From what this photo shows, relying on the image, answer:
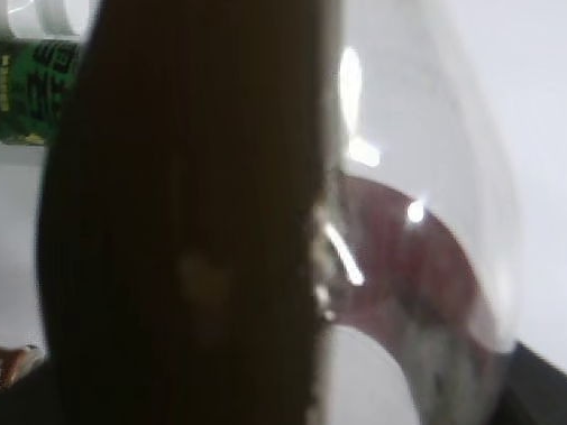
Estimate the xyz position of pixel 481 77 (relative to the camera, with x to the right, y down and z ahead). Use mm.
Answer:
(149, -102, 412)

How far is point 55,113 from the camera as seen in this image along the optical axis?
288mm

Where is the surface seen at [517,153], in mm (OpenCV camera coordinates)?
(175, -45, 411)

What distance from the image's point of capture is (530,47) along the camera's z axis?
1.340ft

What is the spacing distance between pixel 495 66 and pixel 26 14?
12.59 inches

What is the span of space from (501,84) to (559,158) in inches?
2.77

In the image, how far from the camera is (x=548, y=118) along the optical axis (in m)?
0.408

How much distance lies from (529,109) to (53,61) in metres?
0.326

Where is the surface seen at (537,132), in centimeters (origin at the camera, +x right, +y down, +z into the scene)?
(19.0, -6.0, 40.9)

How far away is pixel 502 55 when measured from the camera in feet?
1.346

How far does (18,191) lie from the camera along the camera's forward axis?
0.377 m

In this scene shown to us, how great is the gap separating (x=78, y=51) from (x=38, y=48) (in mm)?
19

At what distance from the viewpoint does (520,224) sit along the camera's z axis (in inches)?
16.22

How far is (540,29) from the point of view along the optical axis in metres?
0.408

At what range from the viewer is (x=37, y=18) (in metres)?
0.326

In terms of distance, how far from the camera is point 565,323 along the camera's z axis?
411 millimetres
